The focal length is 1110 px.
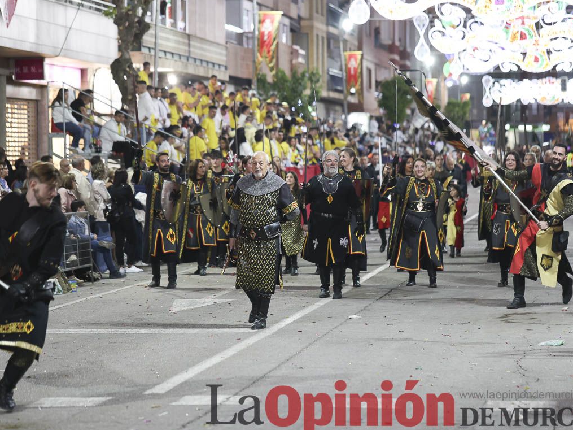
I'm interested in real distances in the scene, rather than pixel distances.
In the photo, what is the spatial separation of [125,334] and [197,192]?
5.83 metres

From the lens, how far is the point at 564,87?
33241 mm

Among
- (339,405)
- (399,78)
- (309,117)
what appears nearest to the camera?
(339,405)

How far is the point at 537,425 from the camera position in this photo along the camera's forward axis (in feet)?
22.3

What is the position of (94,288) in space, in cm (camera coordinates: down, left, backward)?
(98, 256, -1486)

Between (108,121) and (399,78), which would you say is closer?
(108,121)

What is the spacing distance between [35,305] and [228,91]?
33.2 metres

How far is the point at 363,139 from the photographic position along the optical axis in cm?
3986

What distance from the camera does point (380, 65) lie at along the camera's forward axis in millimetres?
75102

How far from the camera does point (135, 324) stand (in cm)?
1126

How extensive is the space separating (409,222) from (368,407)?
299 inches

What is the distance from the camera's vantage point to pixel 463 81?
5127 centimetres

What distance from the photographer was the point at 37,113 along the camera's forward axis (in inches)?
1002

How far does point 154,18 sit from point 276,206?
73.3 ft

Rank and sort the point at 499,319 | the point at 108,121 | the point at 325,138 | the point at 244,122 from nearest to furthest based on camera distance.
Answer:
the point at 499,319 → the point at 108,121 → the point at 244,122 → the point at 325,138

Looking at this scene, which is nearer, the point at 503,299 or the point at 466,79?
the point at 503,299

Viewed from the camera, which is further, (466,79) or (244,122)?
(466,79)

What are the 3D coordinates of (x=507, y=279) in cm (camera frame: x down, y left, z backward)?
(86, -297, -1502)

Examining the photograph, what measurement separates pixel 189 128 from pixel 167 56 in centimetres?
1013

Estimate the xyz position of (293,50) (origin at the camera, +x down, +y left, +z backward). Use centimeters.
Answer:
(-761, -34, -5143)

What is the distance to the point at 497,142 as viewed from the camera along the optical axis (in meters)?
16.7

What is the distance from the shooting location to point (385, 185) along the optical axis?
15.3 metres

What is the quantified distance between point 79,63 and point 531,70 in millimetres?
10559
